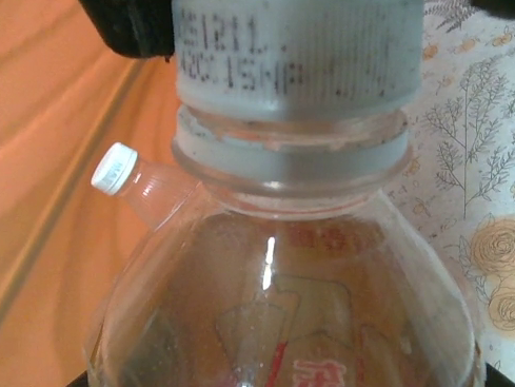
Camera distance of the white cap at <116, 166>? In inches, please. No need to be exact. 12in.
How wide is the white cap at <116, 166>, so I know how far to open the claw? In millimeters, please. Maybe 24mm.
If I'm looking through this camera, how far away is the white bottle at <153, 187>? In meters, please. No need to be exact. It's roughly 0.33m from the lens.
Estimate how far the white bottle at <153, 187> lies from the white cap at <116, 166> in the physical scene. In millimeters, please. My estimate is 33mm.
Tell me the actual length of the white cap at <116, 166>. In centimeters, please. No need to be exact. I'd guess 4cm.
